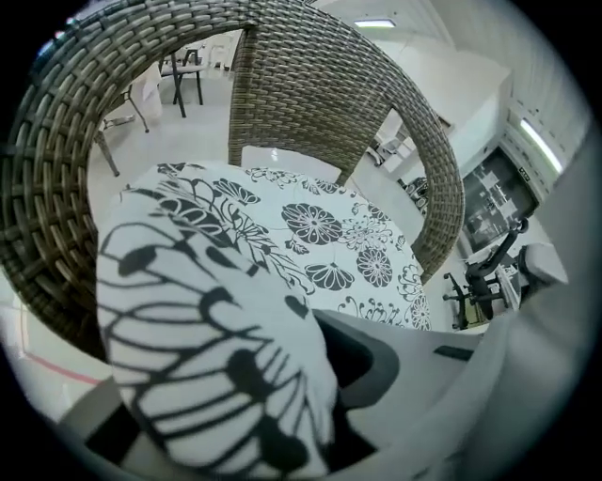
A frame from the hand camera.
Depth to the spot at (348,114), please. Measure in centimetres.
19.5 centimetres.
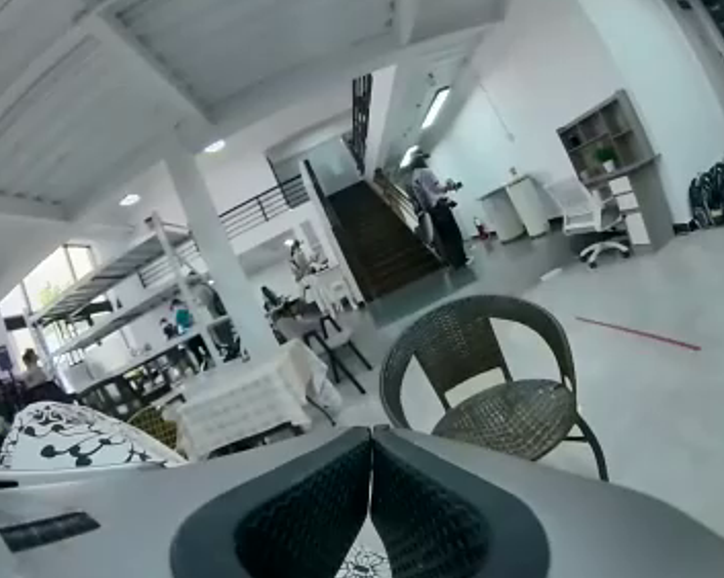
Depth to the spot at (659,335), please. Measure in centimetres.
111.8 centimetres.
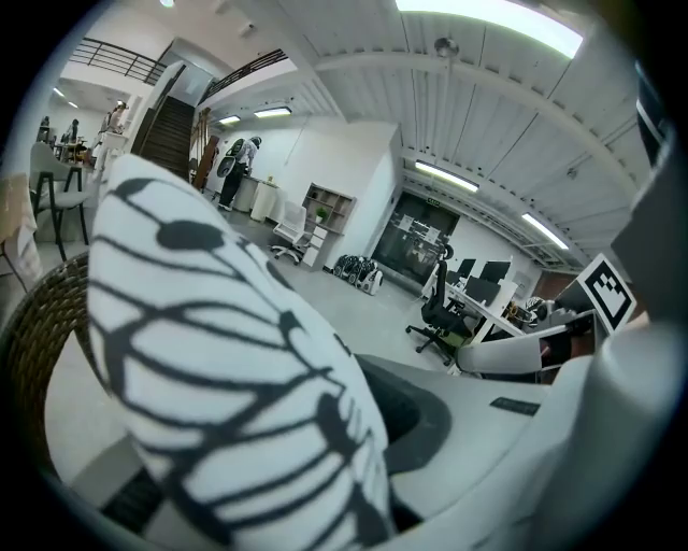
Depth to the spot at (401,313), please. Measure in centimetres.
242.9 centimetres.
